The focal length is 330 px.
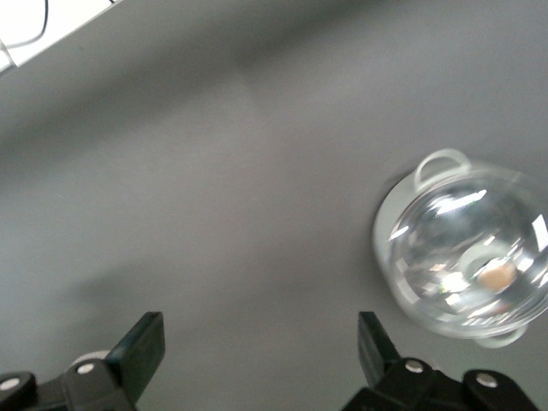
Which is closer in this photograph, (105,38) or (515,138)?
(515,138)

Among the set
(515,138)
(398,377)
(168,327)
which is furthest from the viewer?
(168,327)

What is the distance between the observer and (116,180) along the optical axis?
2.125 ft

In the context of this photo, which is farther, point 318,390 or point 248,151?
point 318,390

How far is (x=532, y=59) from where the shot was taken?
502 mm

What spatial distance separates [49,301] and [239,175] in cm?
53.8

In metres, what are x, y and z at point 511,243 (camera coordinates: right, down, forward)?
(0.374, 0.059, 0.522)

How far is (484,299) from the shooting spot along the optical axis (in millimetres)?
472

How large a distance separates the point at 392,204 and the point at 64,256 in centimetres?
67.4

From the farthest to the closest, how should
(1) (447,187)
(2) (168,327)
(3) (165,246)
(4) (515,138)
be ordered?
1. (2) (168,327)
2. (3) (165,246)
3. (4) (515,138)
4. (1) (447,187)

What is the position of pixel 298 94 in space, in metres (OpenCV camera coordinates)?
(0.037, -0.191, 0.563)

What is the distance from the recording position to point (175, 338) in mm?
716

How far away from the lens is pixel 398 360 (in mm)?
111

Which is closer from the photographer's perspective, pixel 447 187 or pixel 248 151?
pixel 447 187

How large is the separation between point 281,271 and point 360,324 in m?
0.486

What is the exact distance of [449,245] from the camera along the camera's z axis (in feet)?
1.865

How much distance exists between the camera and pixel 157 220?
0.655 meters

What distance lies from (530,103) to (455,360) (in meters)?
0.481

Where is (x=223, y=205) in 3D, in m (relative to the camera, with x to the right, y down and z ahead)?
(-0.101, -0.002, 0.629)

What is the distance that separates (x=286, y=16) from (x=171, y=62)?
21.3cm

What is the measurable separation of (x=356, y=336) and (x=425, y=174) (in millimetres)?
364

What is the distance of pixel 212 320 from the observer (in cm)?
69.2

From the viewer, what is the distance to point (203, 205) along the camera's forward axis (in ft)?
2.082
